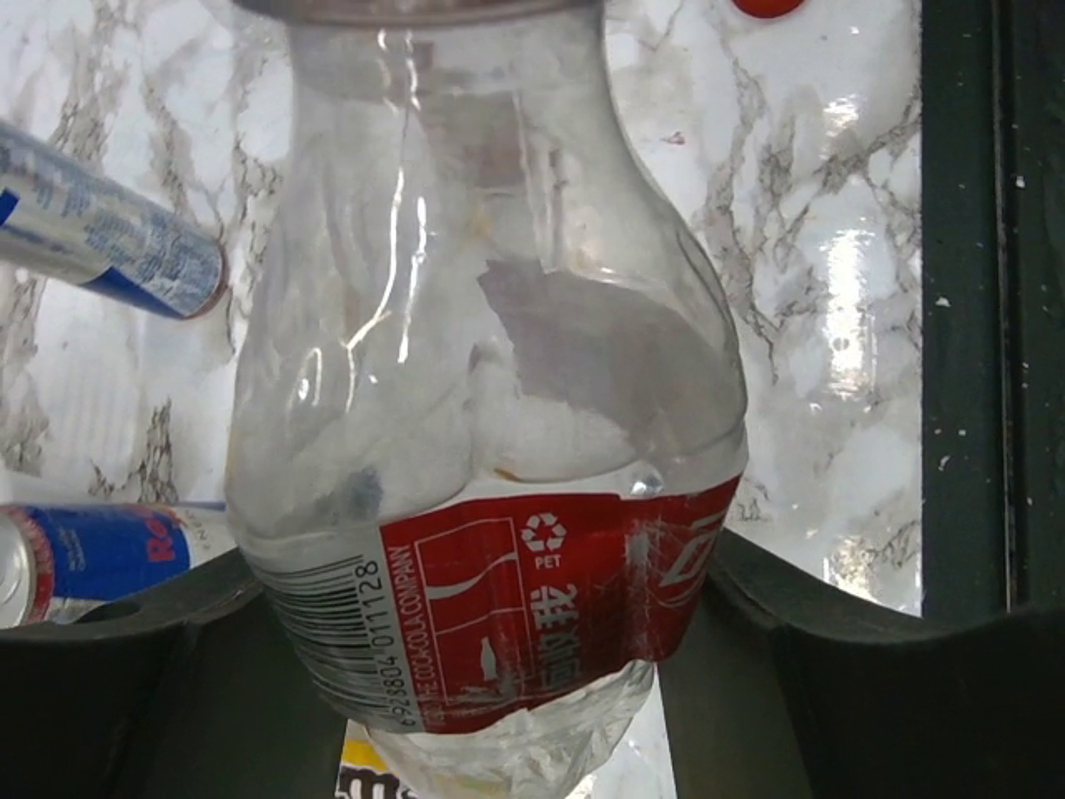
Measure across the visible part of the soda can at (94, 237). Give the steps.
Actual size ~ 4.8 cm
Endpoints: (71, 282), (122, 186)
Apparent size = sqrt((122 - 71)**2 + (282 - 186)**2) = 109 px
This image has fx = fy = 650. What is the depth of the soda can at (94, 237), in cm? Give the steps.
Distance from the camera = focal length * actual size / apparent size = 650 * 4.8 / 109 = 28.6 cm
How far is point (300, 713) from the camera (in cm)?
10.0
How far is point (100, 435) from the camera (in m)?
0.364
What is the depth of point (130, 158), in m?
0.385
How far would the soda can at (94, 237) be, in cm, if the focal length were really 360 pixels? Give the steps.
Distance from the camera = focal length * actual size / apparent size = 360 * 4.8 / 109 = 15.9 cm
